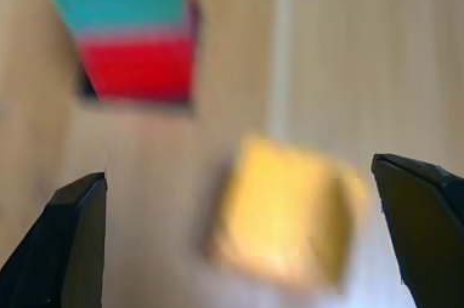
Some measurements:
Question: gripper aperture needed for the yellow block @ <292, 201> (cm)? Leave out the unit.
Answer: 4.2

